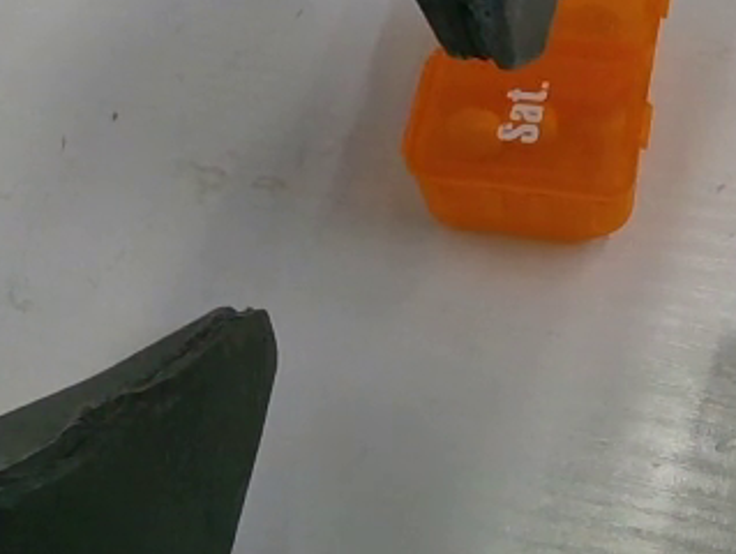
If you measured straight from pixel <460, 545> to pixel <637, 416> with a ruler, what would you get? In m, please. Number only. -> 0.035
If you measured straight from pixel <68, 128> to pixel <400, 199> with a ruler, what would you get? In m, please. Number only. -> 0.075
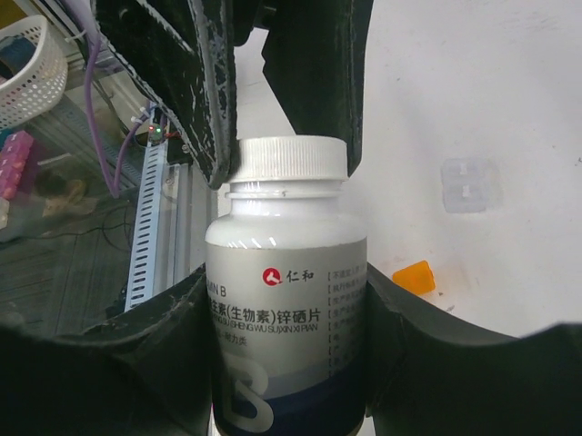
If you measured straight from pixel <527, 421> to pixel <536, 227> with a ruler, what would you get? In m, please. Number only. -> 0.371
If you measured straight from pixel <151, 418> to pixel <488, 136> with a ruler, what would you get? In m, please. Number only. -> 0.447
